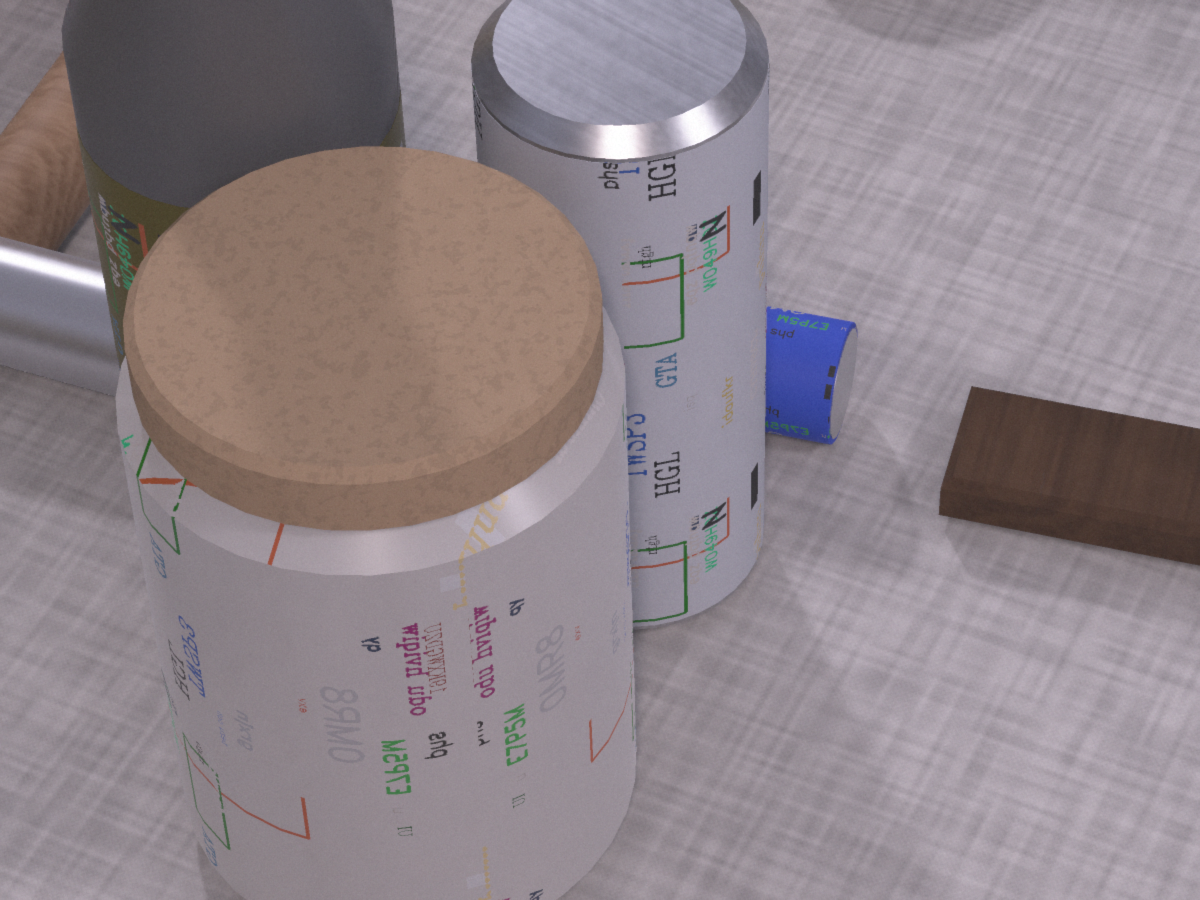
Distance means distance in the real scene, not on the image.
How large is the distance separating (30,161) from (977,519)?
221 mm

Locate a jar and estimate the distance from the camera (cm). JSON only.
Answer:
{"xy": [385, 529], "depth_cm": 57.4}

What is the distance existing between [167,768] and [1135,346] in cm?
22.7

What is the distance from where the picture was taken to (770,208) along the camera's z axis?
2.599ft

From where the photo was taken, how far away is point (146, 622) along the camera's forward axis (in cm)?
71.4

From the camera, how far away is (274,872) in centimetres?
64.4

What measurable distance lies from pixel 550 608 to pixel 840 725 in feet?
0.36

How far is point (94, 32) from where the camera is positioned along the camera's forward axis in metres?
0.62

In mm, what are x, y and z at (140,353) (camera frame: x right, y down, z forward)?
(-75, -16, 582)

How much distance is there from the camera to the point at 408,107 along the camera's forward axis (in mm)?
819

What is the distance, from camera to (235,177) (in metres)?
0.62

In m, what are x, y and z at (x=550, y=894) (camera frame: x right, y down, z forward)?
(-0.009, 0.082, 0.655)

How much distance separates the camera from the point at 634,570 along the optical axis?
691 millimetres

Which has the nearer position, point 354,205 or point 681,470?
point 354,205

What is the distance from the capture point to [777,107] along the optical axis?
0.81 m

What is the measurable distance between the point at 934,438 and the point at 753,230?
11.4 centimetres

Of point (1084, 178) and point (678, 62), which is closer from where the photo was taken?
point (678, 62)

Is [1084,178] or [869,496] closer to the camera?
[869,496]
